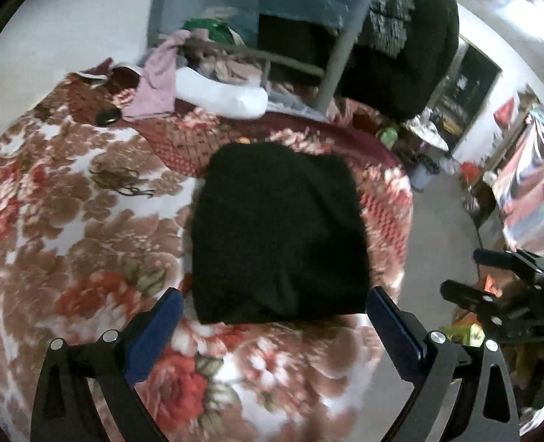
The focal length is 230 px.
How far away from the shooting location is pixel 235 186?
337mm

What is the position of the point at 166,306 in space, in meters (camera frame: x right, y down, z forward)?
(-0.051, 0.041, 0.095)

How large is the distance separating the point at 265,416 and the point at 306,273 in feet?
0.676

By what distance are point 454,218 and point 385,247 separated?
2082mm

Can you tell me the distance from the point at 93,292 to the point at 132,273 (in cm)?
7.9

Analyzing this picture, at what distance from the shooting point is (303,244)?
0.296m

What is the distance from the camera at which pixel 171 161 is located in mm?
477

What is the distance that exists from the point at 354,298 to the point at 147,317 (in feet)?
0.890

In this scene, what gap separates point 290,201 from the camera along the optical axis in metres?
0.324

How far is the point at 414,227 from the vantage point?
56.96 inches

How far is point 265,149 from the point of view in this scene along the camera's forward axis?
0.382m

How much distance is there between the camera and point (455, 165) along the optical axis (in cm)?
257.9

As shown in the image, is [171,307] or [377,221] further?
[377,221]

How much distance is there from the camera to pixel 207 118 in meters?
0.586

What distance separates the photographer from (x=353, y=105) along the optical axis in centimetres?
89.3

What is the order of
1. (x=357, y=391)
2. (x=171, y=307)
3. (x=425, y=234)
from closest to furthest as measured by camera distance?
(x=171, y=307), (x=357, y=391), (x=425, y=234)

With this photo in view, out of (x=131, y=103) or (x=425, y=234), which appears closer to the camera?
(x=131, y=103)

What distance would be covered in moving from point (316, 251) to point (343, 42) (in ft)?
1.947

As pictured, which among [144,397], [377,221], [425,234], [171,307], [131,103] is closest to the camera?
[171,307]

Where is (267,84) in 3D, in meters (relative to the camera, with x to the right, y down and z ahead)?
(-0.017, -0.467, 0.666)

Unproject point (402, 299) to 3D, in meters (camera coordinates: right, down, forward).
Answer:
(0.730, 0.435, 1.048)

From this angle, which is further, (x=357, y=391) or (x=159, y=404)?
(x=357, y=391)

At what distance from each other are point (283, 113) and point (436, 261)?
1.472 m
